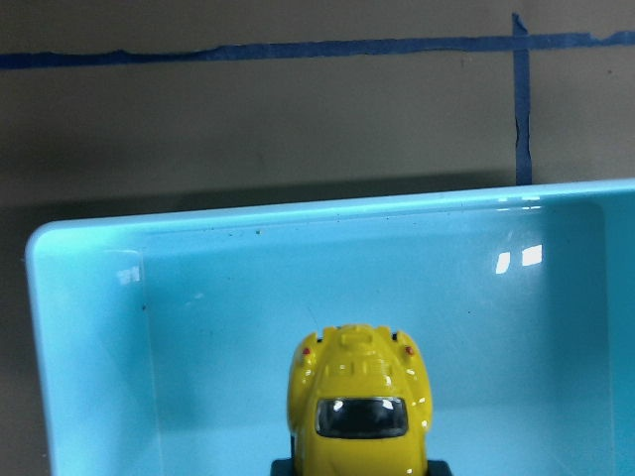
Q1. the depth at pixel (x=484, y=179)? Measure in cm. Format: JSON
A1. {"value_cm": 29.9}

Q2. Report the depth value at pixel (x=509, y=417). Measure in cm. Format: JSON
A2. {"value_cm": 30.6}

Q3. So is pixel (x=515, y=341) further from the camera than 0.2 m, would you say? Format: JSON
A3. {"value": true}

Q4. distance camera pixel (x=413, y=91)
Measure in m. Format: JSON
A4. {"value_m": 0.296}

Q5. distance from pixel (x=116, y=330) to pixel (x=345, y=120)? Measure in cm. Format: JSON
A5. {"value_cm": 18.9}

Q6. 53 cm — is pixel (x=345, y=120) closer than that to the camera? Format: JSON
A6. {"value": true}

